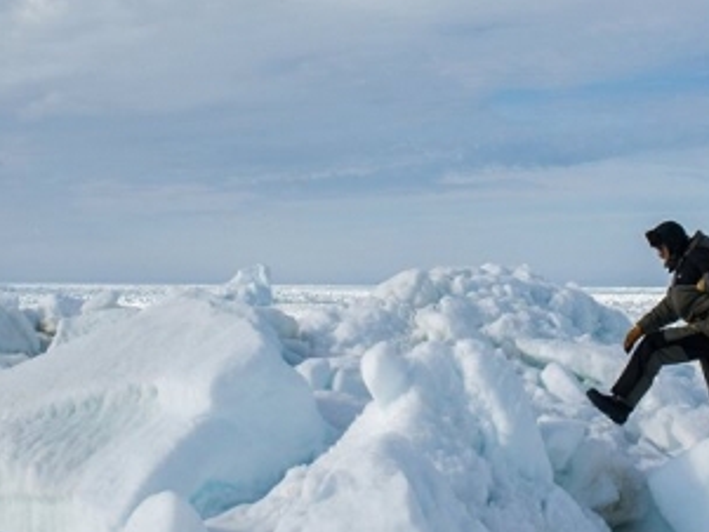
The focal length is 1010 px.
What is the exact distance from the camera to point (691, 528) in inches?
165

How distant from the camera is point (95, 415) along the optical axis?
4.54 m

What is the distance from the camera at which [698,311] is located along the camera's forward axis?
5.42m

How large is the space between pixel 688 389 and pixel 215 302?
3060 millimetres

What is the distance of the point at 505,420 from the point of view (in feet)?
13.3

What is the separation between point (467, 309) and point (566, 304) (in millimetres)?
1404

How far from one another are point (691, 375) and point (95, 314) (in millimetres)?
4687

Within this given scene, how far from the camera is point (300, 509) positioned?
295 centimetres

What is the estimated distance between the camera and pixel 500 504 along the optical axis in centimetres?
376

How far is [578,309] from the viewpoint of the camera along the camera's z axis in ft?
29.7

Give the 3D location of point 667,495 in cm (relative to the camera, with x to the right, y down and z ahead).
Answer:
(137, 101, 430)

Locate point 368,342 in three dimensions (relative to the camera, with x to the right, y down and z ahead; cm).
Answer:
(11, 57, 741)

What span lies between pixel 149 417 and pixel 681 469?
2.33 meters

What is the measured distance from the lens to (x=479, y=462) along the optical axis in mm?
3715

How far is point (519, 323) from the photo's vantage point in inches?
315

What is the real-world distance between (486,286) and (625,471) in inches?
167

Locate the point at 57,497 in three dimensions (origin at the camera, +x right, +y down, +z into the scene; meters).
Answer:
(-1.20, 0.95, 4.17)
